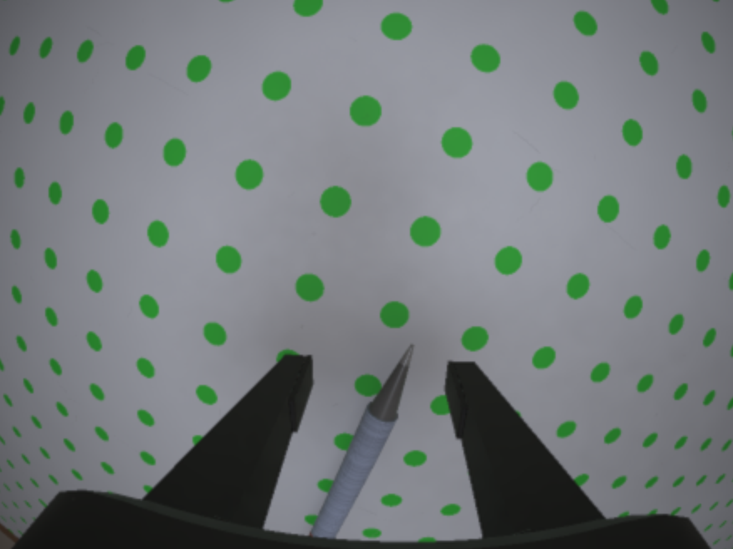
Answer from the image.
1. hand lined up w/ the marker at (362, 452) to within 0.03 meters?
nope
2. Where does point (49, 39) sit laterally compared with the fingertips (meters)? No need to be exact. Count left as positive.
0.16
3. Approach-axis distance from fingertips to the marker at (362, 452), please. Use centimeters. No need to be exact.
2
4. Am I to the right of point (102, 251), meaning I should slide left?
yep
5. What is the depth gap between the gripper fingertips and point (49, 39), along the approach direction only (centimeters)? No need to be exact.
3
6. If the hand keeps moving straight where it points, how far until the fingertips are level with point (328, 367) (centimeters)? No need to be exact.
3
